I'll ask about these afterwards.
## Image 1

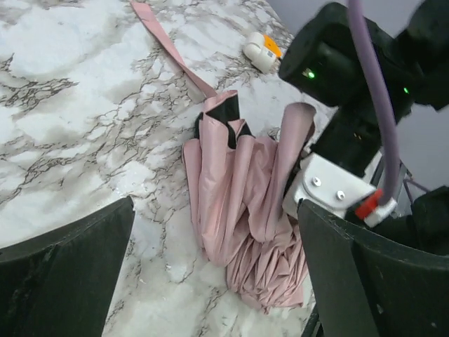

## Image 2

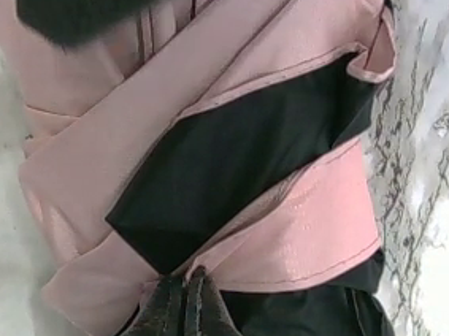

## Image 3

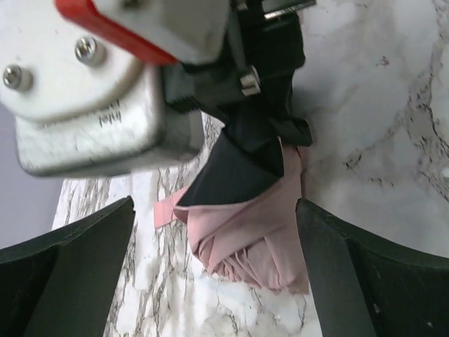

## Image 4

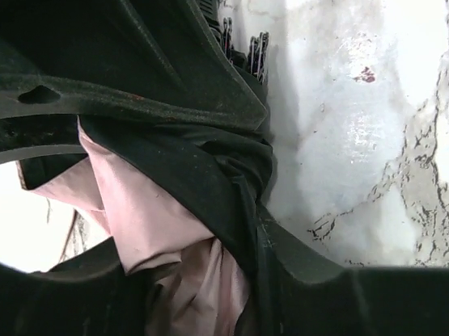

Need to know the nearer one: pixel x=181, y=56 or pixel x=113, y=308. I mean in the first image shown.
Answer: Pixel x=113, y=308
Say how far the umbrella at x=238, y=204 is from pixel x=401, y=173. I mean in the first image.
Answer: Roughly 0.586 metres
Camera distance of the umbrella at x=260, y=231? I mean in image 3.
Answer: Roughly 0.161 metres
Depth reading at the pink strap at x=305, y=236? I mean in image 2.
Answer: Roughly 0.138 metres
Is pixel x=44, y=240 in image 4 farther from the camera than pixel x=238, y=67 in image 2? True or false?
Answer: True
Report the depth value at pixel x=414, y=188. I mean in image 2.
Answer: Roughly 0.208 metres
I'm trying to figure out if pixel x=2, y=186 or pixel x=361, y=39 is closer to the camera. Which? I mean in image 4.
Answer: Pixel x=361, y=39
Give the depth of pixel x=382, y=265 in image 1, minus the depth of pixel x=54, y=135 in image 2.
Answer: -0.065 metres
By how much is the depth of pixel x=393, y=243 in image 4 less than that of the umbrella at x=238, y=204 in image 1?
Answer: 0.138 metres
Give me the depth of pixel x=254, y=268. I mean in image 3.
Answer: Roughly 0.163 metres
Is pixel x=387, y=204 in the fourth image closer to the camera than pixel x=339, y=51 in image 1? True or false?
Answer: True
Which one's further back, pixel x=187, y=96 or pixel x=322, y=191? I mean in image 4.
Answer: Pixel x=322, y=191
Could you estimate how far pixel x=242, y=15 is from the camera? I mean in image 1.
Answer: Roughly 0.562 metres
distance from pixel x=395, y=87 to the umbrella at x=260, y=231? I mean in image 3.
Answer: Roughly 0.125 metres
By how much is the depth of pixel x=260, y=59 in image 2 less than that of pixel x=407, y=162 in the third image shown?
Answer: 0.035 metres
